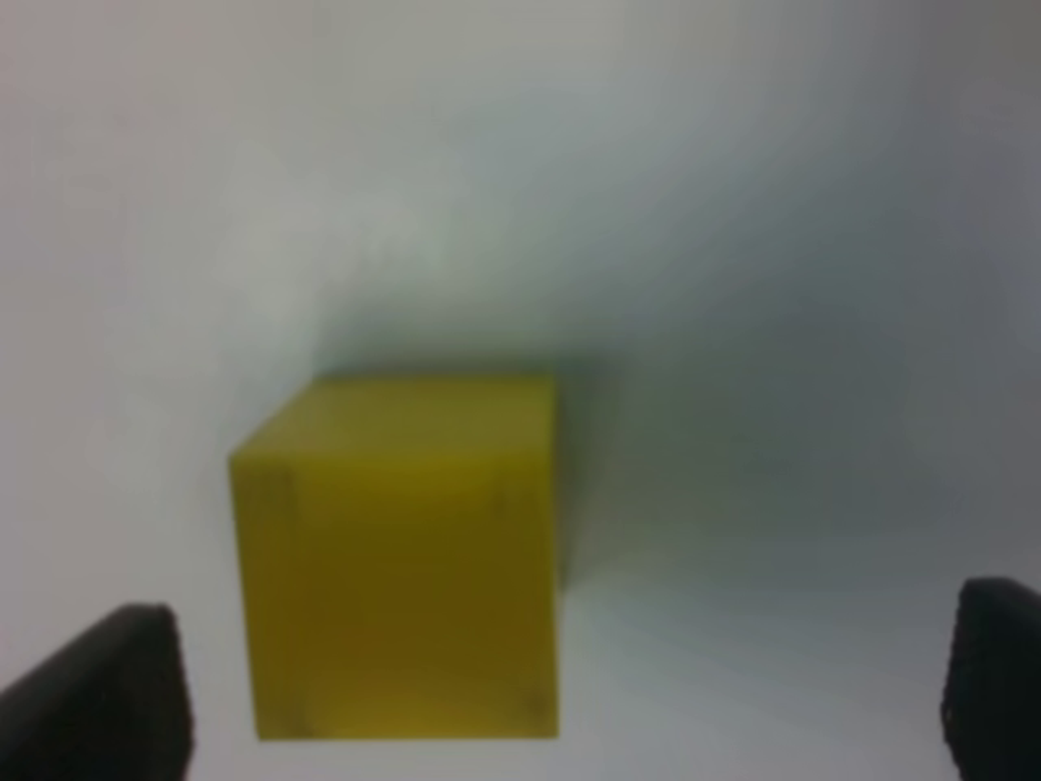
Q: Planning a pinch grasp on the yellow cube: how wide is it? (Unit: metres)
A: 0.040 m
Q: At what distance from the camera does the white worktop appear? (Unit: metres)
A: Around 0.145 m.
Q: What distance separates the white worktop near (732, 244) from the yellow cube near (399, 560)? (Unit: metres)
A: 0.067 m
